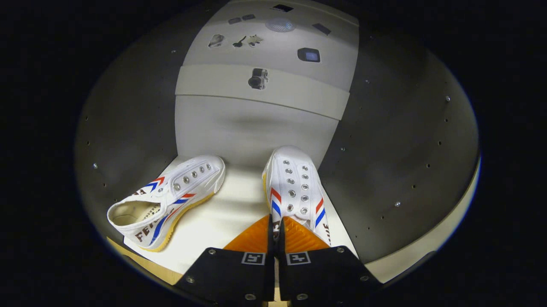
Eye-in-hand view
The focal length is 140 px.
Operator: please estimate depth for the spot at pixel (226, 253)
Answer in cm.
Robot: 6.3 centimeters
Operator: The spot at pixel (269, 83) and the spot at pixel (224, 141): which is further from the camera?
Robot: the spot at pixel (224, 141)
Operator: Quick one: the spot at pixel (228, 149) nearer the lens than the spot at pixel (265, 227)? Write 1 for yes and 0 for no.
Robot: 0
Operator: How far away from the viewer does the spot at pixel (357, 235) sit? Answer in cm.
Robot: 15.9 centimeters
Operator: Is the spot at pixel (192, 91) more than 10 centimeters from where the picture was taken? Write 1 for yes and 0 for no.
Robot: 1
